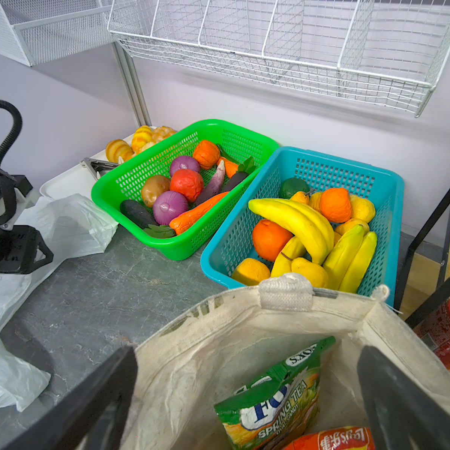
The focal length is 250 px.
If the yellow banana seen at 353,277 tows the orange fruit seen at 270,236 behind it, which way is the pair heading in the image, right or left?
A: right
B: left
A: right
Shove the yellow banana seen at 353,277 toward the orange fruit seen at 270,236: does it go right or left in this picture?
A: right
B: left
B: left
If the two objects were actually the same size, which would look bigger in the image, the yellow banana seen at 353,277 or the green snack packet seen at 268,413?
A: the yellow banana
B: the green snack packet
B: the green snack packet
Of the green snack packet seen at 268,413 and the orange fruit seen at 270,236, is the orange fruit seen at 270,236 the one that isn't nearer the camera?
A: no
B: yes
B: yes
